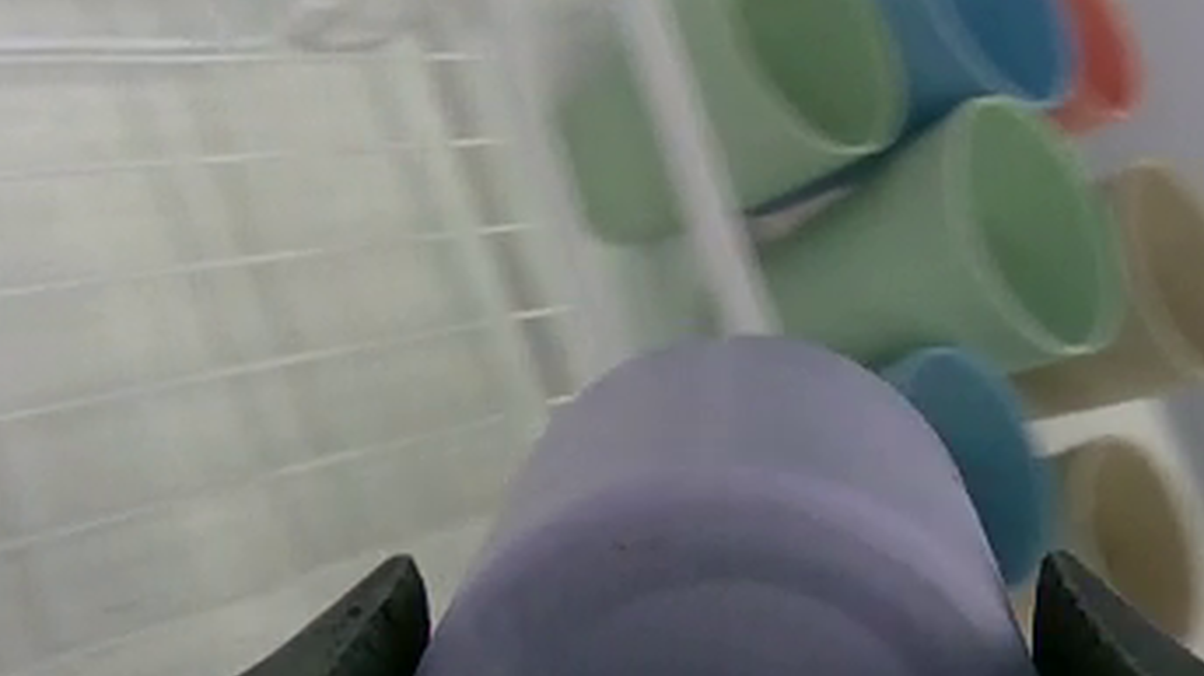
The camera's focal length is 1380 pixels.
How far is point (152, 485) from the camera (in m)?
0.339
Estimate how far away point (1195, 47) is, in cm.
76.9
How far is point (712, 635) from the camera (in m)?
0.118
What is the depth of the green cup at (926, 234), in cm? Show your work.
Physical size ≈ 6.9 cm
Opposite edges: (891, 158), (983, 355)
Size in the image = √((983 − 891)² + (355 − 158)²) = 217 px
Distance = focal length × physical size ÷ size in the image = 1380 × 6.9 ÷ 217 = 43.9 cm
